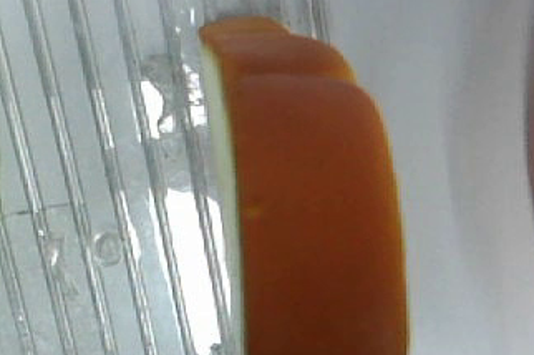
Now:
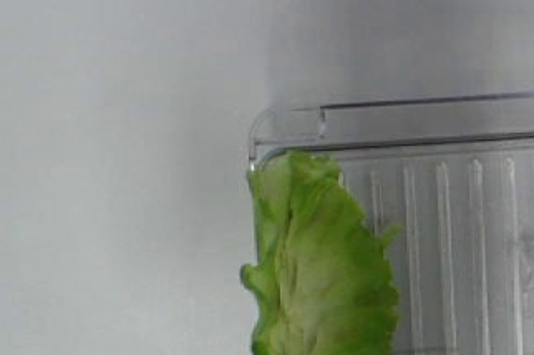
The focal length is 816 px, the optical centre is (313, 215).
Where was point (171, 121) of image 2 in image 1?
out of view
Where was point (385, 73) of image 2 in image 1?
out of view
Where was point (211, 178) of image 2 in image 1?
out of view
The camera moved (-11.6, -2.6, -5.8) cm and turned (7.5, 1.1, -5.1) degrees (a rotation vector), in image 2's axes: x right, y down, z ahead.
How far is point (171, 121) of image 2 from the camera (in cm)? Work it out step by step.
In image 1: out of view, so can't triangulate
Estimated depth: about 26.9 cm
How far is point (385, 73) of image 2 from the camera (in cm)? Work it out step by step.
In image 1: out of view, so can't triangulate
Estimated depth: about 27.1 cm
